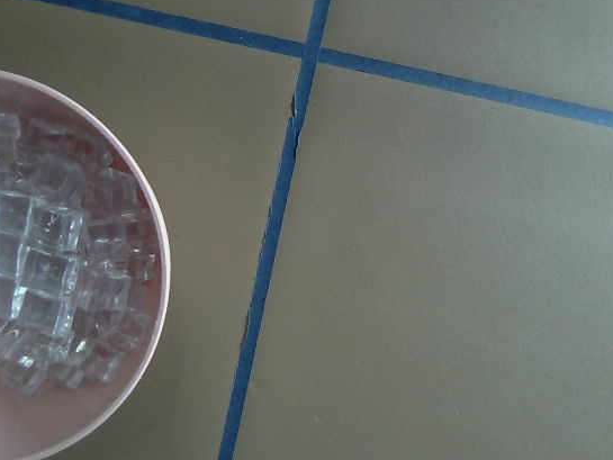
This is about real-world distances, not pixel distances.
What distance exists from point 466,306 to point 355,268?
3.22 inches

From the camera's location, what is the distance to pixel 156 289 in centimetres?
30.1

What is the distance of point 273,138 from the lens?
1.151 ft

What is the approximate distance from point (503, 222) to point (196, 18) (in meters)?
0.250

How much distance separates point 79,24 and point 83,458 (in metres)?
0.296

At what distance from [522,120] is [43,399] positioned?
13.99 inches

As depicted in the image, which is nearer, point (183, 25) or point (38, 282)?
point (38, 282)

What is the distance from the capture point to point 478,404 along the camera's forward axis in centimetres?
36.9

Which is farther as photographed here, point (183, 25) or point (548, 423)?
point (548, 423)

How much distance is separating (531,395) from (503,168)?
0.162m

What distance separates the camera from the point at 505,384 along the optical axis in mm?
368

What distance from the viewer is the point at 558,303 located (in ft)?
1.200

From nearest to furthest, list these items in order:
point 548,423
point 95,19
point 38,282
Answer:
point 38,282, point 95,19, point 548,423

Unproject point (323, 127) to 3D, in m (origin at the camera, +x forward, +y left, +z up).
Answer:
(0.352, -0.011, 0.069)

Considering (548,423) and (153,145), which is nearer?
(153,145)

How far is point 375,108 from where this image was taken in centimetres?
35.2

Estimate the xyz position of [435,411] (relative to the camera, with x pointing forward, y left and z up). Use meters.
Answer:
(0.368, -0.091, -0.127)

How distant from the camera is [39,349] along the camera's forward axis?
30.5 centimetres

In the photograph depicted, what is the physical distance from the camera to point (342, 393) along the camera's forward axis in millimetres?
365

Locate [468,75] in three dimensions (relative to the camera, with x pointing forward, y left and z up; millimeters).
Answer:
(352, -110, 105)

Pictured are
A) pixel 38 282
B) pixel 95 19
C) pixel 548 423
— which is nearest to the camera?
pixel 38 282

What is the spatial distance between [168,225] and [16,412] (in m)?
0.143

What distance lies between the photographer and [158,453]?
1.192 feet
